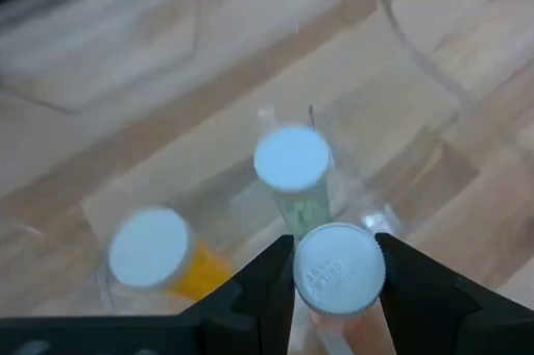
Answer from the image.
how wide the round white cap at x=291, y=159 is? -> I'd put it at 2.6 centimeters.
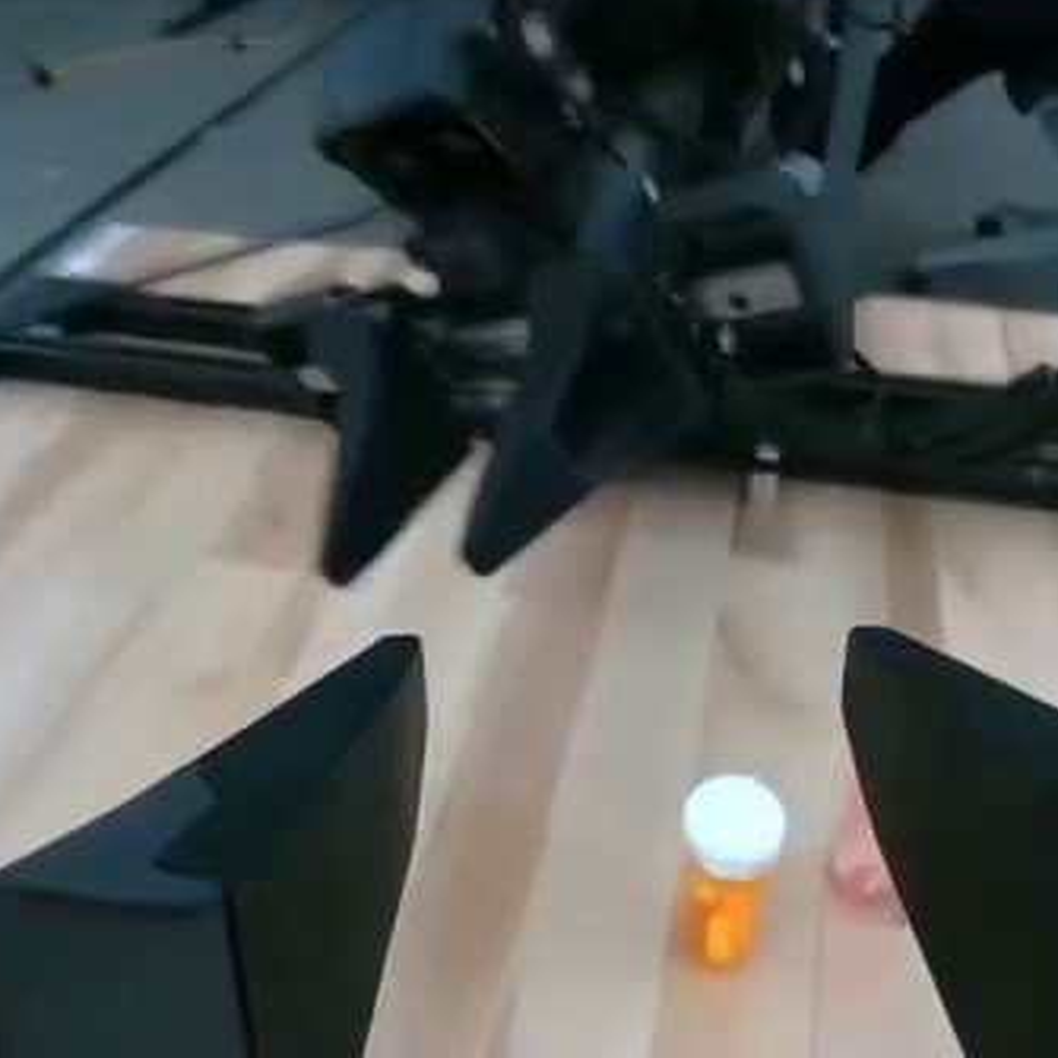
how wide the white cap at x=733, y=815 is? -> I'd put it at 2.5 centimeters.
